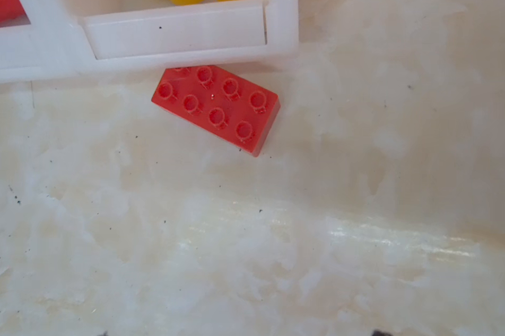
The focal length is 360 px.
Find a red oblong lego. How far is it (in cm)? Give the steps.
Pixel: (209, 96)
Endpoints: (164, 71), (271, 128)
Span in pixels = √((271 − 164)² + (128 − 71)²) = 121 px
Actual span ≈ 6.6 cm
Distance from the camera = focal length × actual span ÷ span in pixels = 360 × 6.6 ÷ 121 = 19.6 cm
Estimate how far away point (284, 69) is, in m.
0.205
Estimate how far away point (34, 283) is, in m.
0.217
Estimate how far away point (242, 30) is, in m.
0.172
